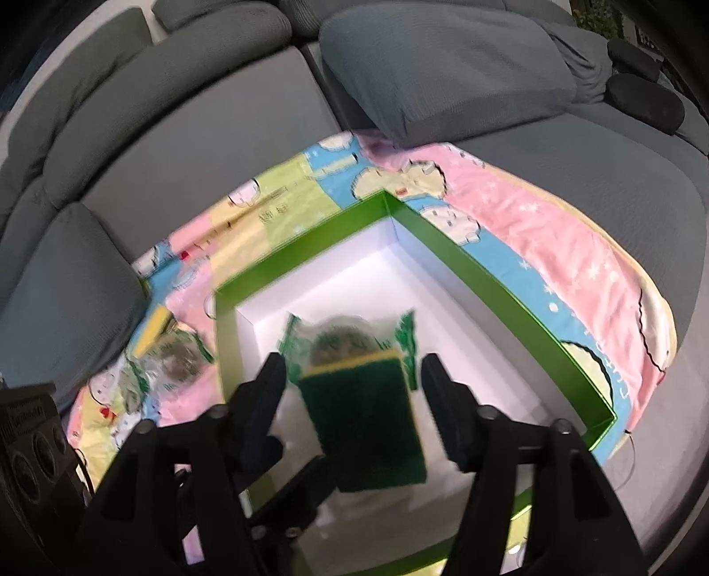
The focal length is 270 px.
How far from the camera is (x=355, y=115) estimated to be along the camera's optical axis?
0.54 m

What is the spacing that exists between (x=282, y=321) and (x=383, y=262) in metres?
0.13

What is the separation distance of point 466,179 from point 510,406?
1.082ft

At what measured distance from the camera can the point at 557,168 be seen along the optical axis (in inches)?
13.14

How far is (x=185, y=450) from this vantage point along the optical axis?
0.06 meters

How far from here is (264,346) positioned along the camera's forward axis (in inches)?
10.87

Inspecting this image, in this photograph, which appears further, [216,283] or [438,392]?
[216,283]

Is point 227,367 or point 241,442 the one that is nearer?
point 241,442

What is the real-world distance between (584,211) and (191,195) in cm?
72.7

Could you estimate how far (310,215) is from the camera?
1.376ft

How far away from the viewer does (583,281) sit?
21.5cm

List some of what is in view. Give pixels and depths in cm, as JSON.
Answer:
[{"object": "box", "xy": [493, 290], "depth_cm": 16.4}, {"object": "pastel cartoon cloth", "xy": [553, 229], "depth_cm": 26.0}, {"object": "green-printed scourer packet", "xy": [340, 336], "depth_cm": 19.3}]

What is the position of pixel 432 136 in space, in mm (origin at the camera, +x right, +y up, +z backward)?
(136, 278, -424)

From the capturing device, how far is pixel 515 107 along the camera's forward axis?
42.3 centimetres

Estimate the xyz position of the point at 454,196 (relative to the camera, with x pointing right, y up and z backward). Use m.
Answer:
(0.143, 0.137, -0.365)

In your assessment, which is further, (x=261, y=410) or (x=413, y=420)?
(x=413, y=420)

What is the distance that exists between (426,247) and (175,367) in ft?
0.98

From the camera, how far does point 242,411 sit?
0.249ft
